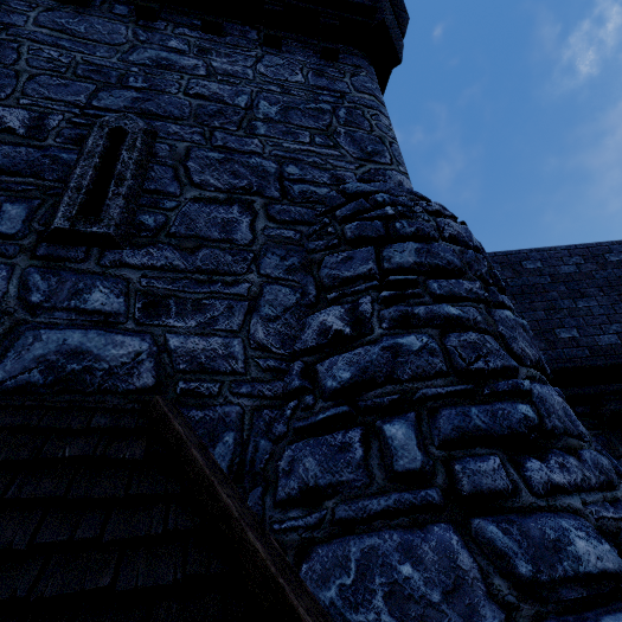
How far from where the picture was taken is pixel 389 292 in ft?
11.1

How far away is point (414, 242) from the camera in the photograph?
3929 mm

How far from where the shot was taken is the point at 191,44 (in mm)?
6233

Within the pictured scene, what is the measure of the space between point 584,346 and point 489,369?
4320 mm

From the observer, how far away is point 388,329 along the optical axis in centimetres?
312

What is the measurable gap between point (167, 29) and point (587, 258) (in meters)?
8.18

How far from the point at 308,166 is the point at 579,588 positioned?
186 inches

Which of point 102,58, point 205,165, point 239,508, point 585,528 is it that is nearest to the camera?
point 239,508

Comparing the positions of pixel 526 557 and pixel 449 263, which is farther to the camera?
pixel 449 263

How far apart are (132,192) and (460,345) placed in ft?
11.3

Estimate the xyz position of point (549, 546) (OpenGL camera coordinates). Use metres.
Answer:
(1.26, -1.25, -1.93)

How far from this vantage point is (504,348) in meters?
3.17

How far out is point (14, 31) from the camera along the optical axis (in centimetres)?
535

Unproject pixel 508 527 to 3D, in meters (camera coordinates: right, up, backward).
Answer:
(1.08, -1.18, -1.99)

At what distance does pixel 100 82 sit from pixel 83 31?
1399 millimetres

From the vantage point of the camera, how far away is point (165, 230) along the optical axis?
3.80m

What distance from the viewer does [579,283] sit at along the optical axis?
6738 mm

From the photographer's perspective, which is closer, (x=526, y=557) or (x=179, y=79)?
(x=526, y=557)

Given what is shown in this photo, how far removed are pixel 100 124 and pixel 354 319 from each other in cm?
363

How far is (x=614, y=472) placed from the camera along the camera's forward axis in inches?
105

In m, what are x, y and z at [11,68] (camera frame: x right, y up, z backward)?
(-3.66, 2.94, -4.85)

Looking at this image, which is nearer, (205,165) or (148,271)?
(148,271)

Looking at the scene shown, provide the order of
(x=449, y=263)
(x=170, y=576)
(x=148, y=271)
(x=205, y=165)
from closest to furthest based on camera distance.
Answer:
(x=170, y=576) < (x=148, y=271) < (x=449, y=263) < (x=205, y=165)
